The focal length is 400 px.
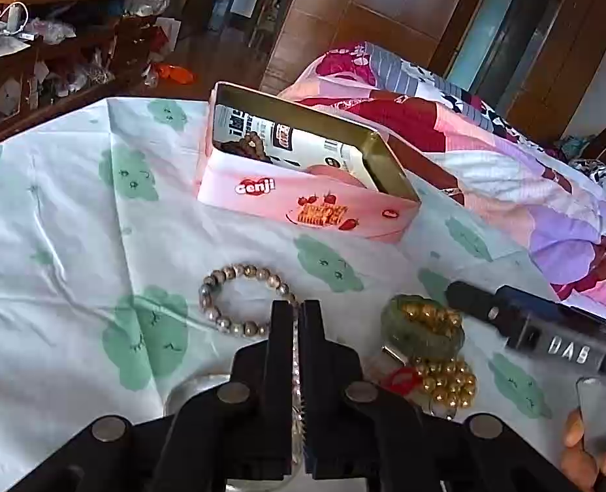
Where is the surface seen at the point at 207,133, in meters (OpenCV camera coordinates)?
(-0.078, -0.091, 0.312)

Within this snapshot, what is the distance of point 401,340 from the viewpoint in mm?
257

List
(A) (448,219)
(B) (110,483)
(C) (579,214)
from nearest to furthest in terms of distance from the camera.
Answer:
(B) (110,483)
(A) (448,219)
(C) (579,214)

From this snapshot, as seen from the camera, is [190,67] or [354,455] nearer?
[354,455]

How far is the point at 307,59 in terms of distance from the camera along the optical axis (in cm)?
298.1

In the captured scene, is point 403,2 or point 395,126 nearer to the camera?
point 395,126

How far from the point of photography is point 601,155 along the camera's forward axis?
2.154 meters

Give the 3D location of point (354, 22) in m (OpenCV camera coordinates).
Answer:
(0.415, -1.730, 2.764)

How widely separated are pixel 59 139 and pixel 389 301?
0.289m

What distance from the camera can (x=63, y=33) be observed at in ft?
3.562

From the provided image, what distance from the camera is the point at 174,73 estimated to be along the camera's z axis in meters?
2.195

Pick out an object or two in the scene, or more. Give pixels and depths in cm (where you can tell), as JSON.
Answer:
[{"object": "pearl strand", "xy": [300, 400]}, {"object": "pink tin", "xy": [305, 208], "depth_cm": 33.3}]

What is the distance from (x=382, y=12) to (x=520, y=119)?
1.462m

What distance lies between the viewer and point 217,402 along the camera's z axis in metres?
0.075

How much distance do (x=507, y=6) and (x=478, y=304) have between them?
412.8 centimetres

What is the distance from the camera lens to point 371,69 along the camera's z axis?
136.7 centimetres

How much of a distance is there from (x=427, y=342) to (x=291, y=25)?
317.7 centimetres

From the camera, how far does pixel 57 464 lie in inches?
2.13
